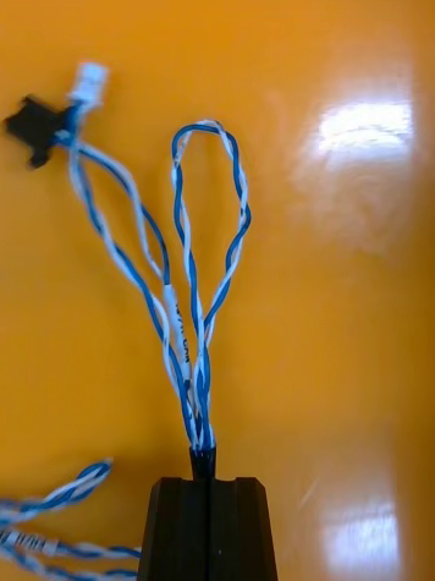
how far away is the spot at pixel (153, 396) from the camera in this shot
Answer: 11.4 centimeters
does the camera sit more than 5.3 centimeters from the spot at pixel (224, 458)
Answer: yes
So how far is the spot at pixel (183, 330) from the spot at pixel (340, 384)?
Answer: 4.2 centimeters
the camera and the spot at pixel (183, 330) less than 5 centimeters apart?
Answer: no
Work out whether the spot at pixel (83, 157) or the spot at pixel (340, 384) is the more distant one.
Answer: the spot at pixel (340, 384)
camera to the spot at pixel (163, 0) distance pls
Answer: 9.8 centimeters
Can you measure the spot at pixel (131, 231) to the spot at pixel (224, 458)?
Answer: 5.9 centimeters
